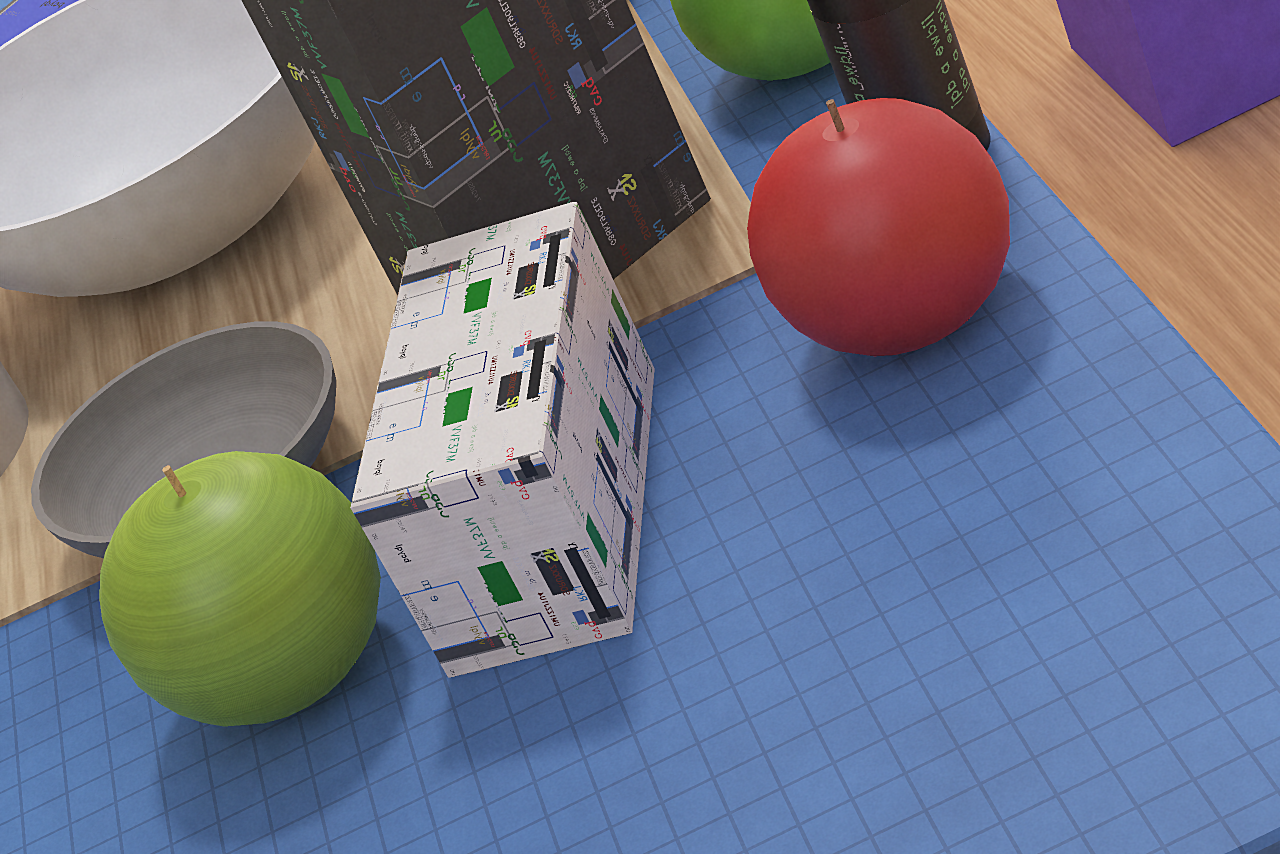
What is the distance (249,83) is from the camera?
107.9 cm

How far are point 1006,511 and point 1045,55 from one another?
1.927m

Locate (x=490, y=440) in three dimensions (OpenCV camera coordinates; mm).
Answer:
(-42, 4, 719)

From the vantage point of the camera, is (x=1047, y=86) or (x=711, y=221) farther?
(x=1047, y=86)

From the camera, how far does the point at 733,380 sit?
824mm

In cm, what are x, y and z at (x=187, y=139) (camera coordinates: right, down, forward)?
(-19.1, -12.2, 108.8)

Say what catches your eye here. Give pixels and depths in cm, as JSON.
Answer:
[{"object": "box", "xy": [510, 444], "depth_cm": 71.4}]

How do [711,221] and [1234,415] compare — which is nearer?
[1234,415]

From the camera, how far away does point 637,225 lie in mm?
891

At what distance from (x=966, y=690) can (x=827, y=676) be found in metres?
0.042

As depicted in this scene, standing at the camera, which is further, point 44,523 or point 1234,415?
point 44,523

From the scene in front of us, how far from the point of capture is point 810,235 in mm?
760

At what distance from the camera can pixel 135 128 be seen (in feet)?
3.589

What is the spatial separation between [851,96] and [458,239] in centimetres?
14.4

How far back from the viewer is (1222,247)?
2.235 m

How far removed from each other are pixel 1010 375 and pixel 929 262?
0.045 metres

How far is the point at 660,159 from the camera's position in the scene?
88.9cm

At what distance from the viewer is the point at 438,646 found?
2.466ft
